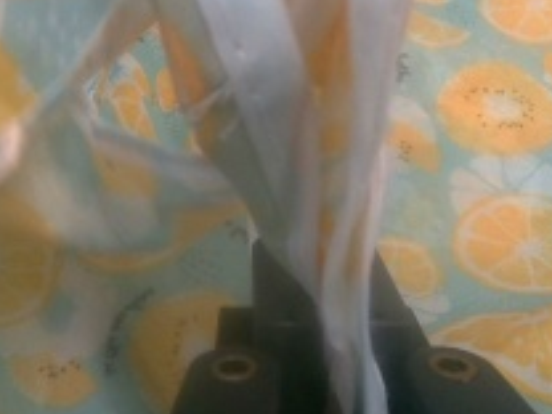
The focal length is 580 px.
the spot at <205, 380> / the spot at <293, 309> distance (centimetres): 1.9
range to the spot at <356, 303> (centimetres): 8.0
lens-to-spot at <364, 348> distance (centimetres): 7.4
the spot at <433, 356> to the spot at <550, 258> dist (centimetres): 14.1
